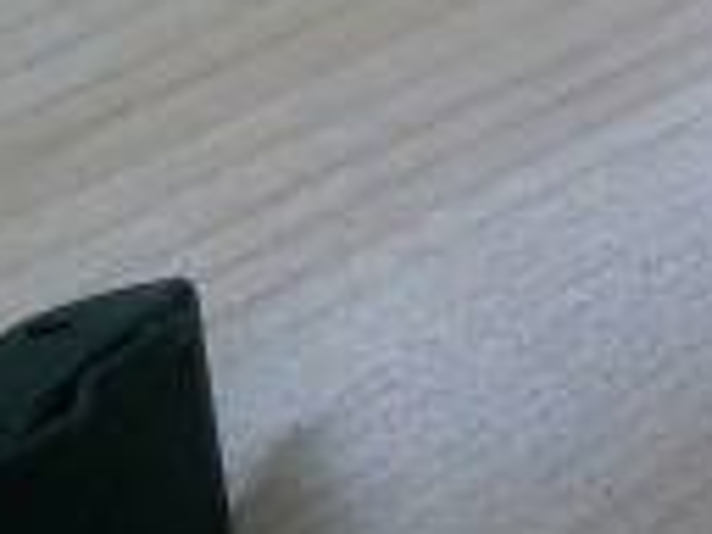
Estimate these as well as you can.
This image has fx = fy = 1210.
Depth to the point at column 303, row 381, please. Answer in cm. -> 10.8 centimeters
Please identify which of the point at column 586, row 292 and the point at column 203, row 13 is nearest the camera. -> the point at column 586, row 292
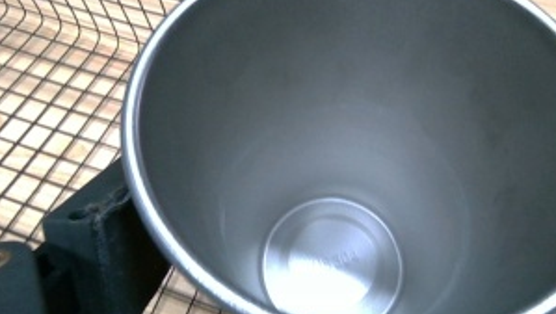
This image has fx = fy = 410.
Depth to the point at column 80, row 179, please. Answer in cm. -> 19.7 centimeters
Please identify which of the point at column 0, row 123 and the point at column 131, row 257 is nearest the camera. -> the point at column 131, row 257
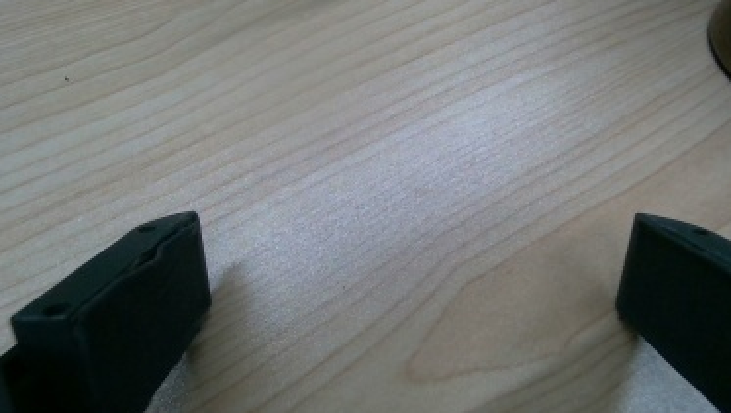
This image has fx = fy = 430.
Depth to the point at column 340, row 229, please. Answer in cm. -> 10.5 centimeters
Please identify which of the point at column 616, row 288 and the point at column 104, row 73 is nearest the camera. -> the point at column 616, row 288
